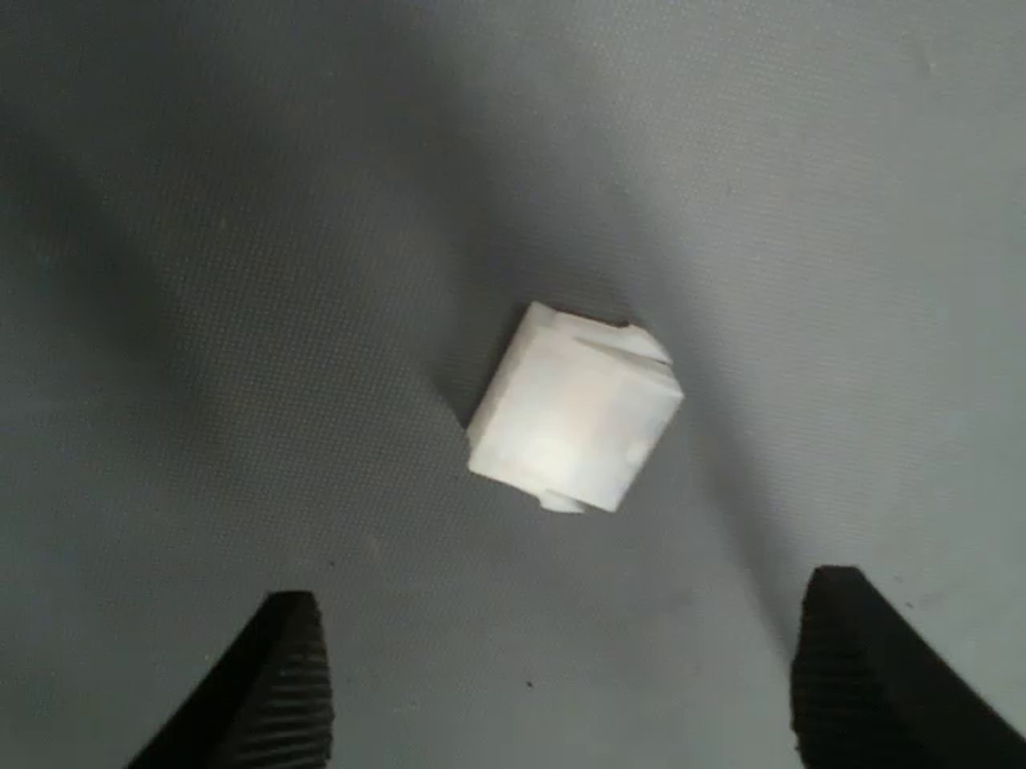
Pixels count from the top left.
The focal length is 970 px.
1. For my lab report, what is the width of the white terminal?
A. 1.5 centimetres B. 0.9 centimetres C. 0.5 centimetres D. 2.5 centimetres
D
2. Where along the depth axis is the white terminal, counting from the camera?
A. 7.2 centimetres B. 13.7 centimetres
B
